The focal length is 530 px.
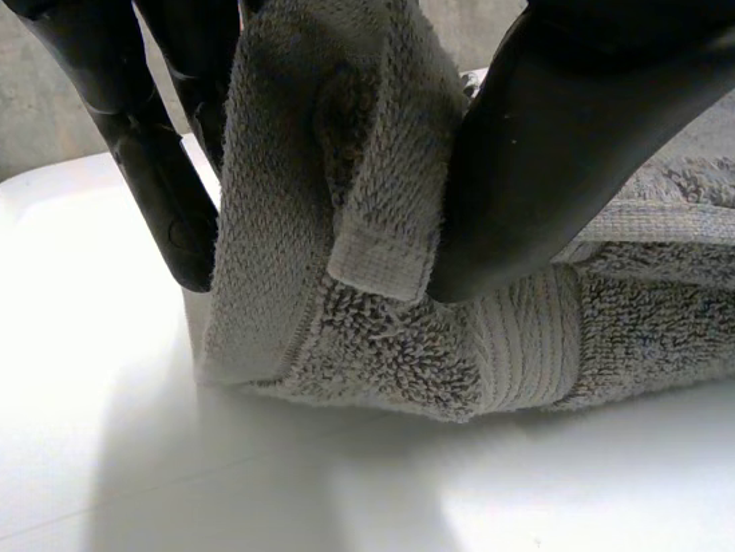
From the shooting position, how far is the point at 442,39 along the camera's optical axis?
0.681m

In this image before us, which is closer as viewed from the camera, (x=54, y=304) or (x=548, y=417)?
(x=548, y=417)

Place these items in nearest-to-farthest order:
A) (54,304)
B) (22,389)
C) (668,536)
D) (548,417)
(668,536)
(548,417)
(22,389)
(54,304)

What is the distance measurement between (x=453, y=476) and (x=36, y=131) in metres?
0.631

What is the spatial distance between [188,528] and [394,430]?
0.248 ft

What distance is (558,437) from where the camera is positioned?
0.581 ft

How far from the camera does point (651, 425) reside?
174 millimetres

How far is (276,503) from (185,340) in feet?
0.380

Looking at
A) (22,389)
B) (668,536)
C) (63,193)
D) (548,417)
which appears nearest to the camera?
(668,536)

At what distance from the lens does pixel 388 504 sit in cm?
16.4

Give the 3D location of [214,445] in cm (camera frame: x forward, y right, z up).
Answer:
(19.6, -5.8, -6.4)

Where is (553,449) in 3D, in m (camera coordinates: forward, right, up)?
(0.173, 0.061, -0.057)

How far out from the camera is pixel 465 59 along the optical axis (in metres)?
0.702

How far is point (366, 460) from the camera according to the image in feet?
0.591

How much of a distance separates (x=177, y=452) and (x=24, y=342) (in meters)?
0.141

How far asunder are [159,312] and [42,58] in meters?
0.451

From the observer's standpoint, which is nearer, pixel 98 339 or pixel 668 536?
pixel 668 536

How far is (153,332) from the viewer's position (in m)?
0.268

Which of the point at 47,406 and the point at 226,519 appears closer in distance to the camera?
the point at 226,519

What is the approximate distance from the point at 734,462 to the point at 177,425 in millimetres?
193

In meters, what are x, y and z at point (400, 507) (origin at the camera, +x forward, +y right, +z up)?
(0.163, 0.010, -0.072)

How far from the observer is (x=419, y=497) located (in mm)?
165

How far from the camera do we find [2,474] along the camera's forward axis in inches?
7.70
